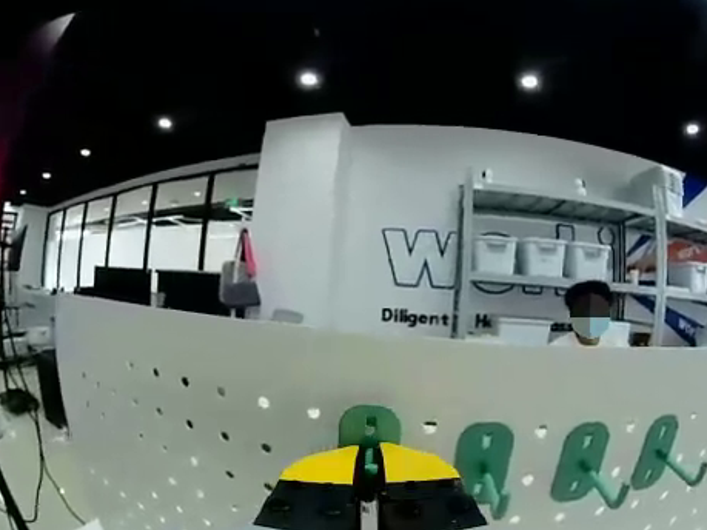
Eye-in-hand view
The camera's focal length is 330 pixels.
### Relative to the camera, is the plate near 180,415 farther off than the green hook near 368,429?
Yes.

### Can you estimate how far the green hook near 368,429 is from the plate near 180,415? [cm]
Roughly 11 centimeters.

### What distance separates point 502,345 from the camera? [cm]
Roughly 12 centimeters.

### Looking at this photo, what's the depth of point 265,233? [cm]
Roughly 257 centimeters.

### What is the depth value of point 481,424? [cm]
Roughly 12 centimeters.

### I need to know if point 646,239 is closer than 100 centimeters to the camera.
No.

